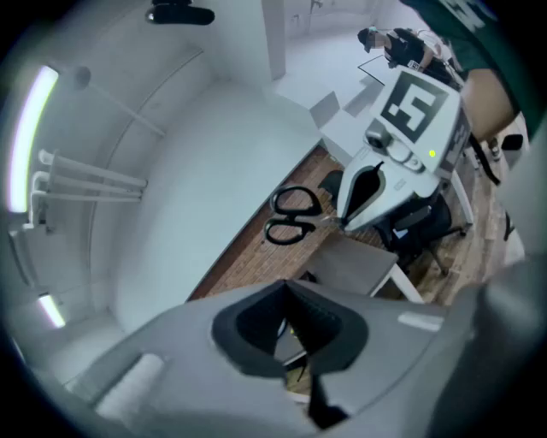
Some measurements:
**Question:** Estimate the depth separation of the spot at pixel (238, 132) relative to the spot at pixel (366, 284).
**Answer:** 72.4 centimetres

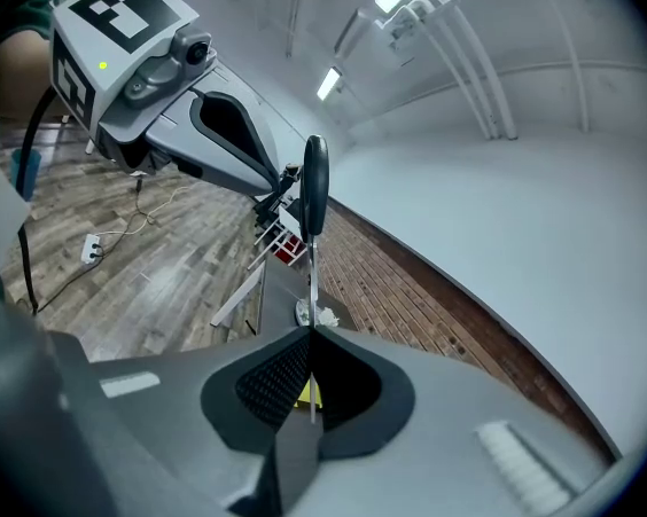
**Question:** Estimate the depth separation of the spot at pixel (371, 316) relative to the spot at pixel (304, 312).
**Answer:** 46.1 centimetres

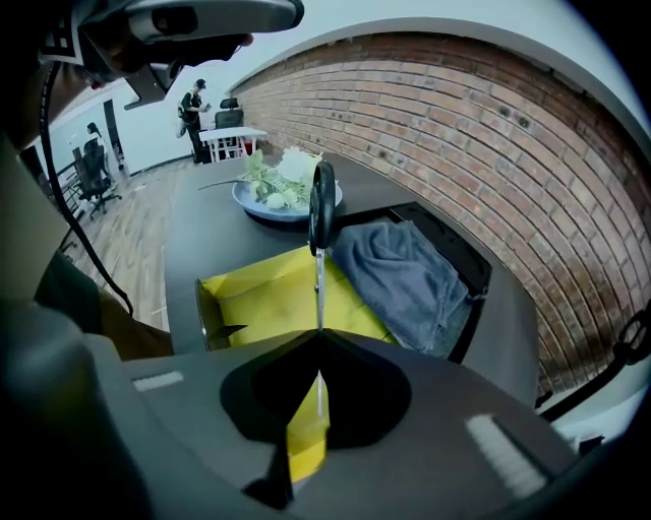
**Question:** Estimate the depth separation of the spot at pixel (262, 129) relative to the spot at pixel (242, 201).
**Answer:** 123.0 centimetres

